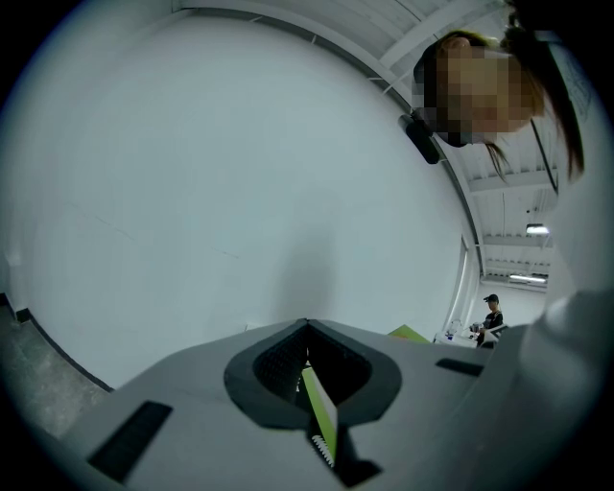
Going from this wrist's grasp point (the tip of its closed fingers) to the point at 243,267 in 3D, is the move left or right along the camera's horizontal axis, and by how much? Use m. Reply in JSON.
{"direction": "left", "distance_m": 0.215}

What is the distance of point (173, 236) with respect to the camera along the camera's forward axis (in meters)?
0.355

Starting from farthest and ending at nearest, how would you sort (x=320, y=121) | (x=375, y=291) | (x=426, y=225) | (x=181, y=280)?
(x=426, y=225)
(x=375, y=291)
(x=320, y=121)
(x=181, y=280)

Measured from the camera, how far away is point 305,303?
533 millimetres

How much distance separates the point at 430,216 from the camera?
947 millimetres

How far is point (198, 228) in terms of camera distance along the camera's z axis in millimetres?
386

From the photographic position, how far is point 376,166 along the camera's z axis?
68.0cm

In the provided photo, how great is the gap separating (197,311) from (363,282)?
677mm

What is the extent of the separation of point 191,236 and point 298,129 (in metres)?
0.573

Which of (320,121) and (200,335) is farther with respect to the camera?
(320,121)

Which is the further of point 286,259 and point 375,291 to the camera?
point 375,291

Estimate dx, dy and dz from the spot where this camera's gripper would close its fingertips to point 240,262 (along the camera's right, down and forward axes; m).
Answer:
(-0.222, -0.003, 0.331)

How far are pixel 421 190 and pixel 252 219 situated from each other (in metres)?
1.184

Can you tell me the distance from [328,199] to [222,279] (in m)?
0.486

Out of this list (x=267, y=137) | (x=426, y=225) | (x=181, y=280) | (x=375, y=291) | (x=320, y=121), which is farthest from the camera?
(x=426, y=225)

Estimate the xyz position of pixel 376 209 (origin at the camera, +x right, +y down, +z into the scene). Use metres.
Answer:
(0.349, -0.187, 0.674)

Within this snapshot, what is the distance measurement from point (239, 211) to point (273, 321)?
0.403 meters

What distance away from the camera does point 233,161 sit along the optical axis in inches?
16.48

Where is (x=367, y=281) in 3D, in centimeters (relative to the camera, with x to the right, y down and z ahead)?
(29.4, 16.8, 65.8)

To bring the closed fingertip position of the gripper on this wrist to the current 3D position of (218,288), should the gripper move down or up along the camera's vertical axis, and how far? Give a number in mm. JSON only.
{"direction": "down", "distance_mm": 80}

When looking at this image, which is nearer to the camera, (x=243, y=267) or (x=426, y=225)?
(x=243, y=267)

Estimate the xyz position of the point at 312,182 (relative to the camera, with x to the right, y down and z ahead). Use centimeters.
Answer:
(2.1, -24.9, 53.5)

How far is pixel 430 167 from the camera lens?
3.287 feet

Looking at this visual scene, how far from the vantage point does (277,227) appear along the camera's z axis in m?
0.487

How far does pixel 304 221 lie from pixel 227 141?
40.3 centimetres

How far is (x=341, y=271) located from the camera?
0.593 m

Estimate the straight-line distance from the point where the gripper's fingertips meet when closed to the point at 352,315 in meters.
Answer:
0.623
